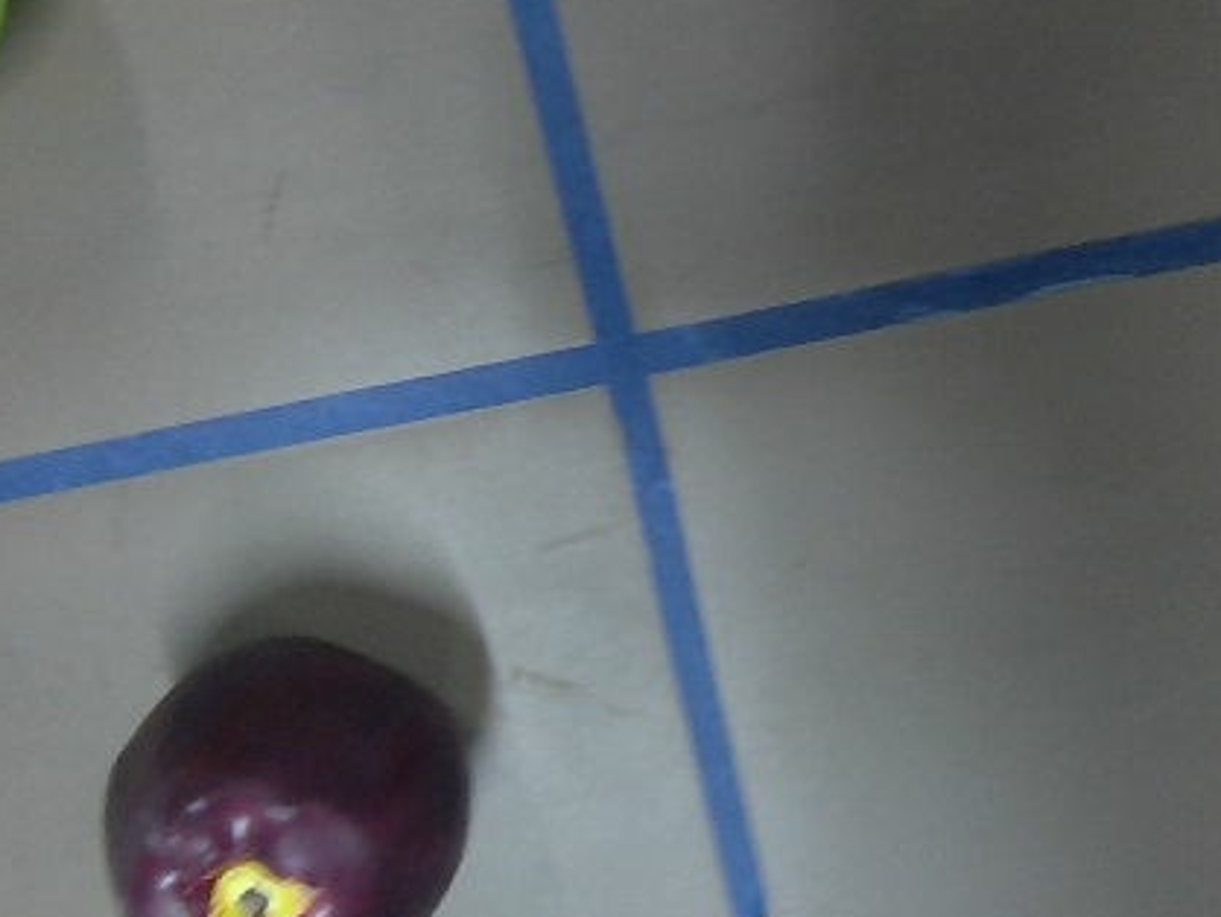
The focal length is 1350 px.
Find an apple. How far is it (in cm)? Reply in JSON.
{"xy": [287, 789], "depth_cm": 27.8}
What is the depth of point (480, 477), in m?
0.326
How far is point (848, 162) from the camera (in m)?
0.304
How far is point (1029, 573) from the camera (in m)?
0.330
